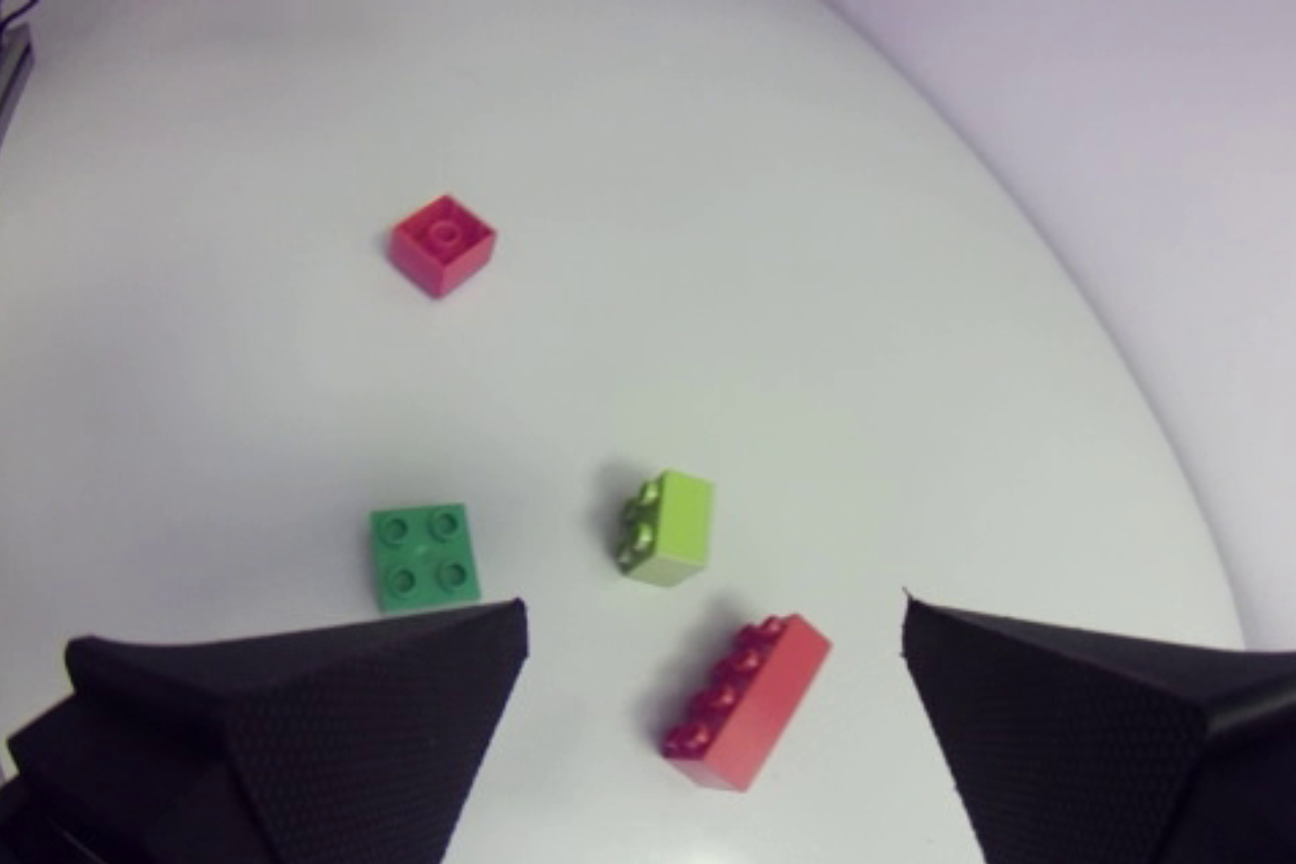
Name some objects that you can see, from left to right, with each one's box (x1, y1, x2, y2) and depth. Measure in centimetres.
1. lime green toy brick: [370, 505, 481, 611]; 16.6 cm
2. red toy brick: [389, 196, 497, 299]; 21.3 cm
3. lime green toy brick: [617, 470, 712, 587]; 20.0 cm
4. red toy brick: [663, 614, 831, 791]; 17.9 cm

